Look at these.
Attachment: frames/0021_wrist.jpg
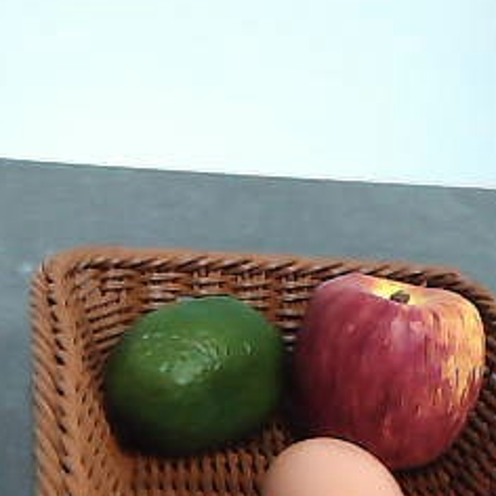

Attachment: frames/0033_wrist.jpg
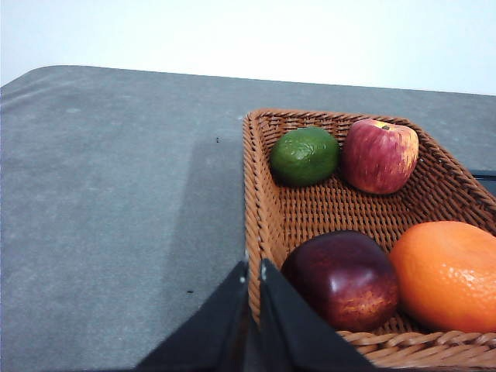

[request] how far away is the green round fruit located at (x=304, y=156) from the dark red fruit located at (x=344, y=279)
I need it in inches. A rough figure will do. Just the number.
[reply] 6
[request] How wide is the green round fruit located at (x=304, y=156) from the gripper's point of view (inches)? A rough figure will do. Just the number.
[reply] 3
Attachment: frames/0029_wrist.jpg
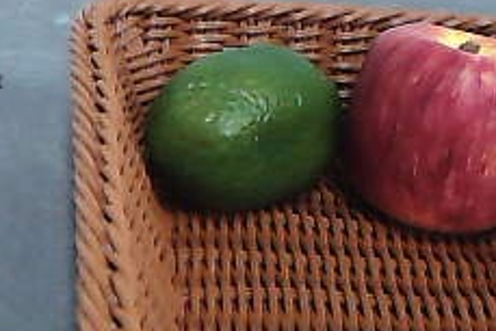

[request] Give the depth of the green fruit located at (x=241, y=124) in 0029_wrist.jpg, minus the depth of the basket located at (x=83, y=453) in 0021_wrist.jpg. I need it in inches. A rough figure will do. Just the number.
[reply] 2
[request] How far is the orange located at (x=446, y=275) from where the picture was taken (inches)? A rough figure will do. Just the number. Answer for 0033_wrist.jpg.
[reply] 8
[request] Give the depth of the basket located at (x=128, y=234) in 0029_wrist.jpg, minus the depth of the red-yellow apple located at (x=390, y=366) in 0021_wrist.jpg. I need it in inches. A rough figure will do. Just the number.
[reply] -3
